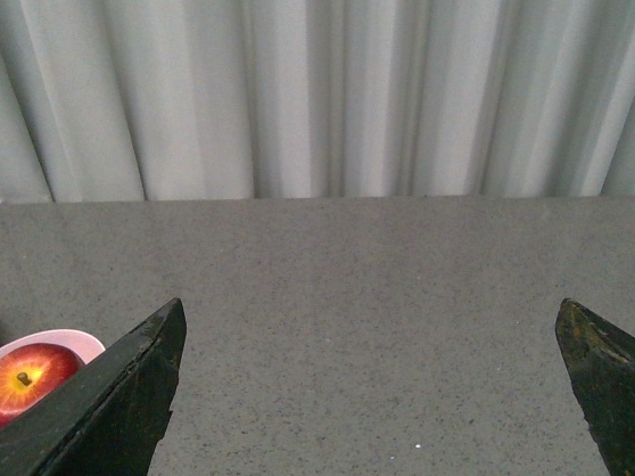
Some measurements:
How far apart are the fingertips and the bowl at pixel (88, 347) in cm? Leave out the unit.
39.7
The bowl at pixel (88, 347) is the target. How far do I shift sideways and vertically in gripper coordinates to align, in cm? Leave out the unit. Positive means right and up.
-22.5, -24.6
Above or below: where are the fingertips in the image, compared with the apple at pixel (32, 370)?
Above.
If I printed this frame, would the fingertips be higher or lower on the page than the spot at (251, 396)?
Higher.
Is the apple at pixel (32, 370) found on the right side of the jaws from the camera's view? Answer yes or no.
No.
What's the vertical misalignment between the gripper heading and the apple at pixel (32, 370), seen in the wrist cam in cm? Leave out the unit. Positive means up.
-19.4
